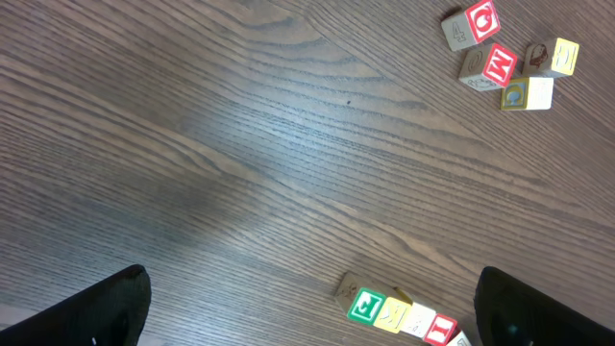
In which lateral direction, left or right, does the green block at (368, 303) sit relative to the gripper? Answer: Right
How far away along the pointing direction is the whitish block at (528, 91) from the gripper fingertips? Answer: Around 22.5 cm
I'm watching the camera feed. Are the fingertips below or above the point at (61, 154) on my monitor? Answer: Below
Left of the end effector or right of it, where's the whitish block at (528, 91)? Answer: Right
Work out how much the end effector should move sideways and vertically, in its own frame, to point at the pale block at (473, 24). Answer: 14.0 cm right / 7.1 cm up
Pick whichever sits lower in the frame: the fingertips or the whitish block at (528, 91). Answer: The fingertips
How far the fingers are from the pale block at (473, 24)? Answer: Around 27.2 cm
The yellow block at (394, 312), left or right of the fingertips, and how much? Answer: 7.8 cm right
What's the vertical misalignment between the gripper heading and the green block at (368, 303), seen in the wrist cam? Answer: 14.9 cm down
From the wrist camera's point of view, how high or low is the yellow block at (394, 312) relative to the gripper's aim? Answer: 16.4 cm down
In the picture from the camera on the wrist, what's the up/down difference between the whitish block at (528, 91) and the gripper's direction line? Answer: 1.4 cm up
